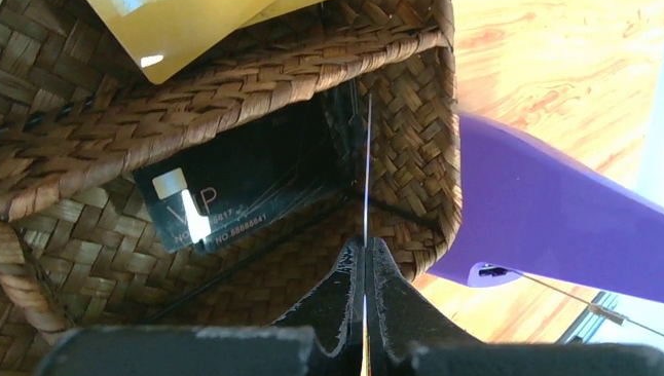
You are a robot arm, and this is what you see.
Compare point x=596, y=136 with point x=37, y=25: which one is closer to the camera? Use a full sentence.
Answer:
Checking point x=596, y=136 against point x=37, y=25, the one with less depth is point x=37, y=25.
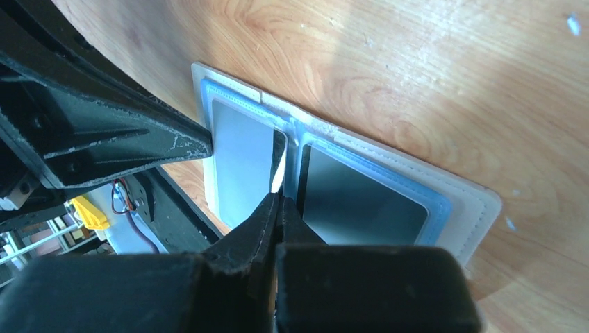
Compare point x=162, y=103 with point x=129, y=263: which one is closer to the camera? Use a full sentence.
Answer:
Checking point x=162, y=103 against point x=129, y=263, the one with less depth is point x=129, y=263.
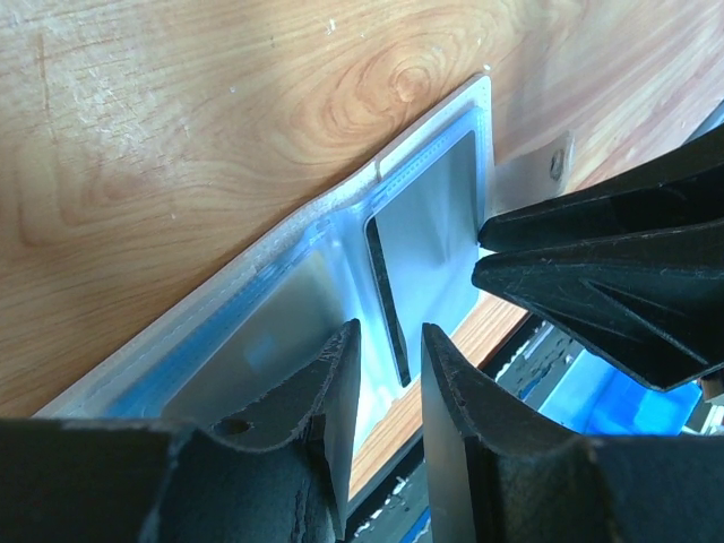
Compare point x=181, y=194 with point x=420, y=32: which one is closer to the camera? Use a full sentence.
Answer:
Checking point x=181, y=194 against point x=420, y=32, the one with less depth is point x=181, y=194.
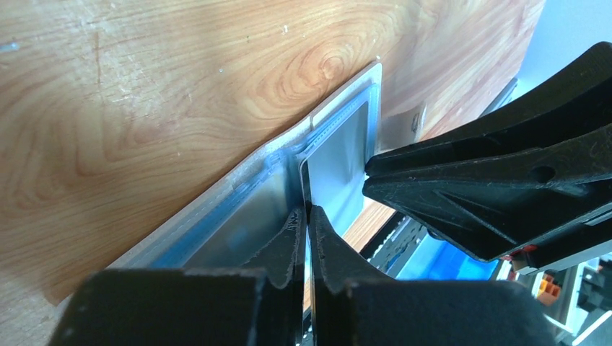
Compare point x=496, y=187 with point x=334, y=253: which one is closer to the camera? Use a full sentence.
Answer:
Checking point x=496, y=187 against point x=334, y=253, the one with less depth is point x=334, y=253.
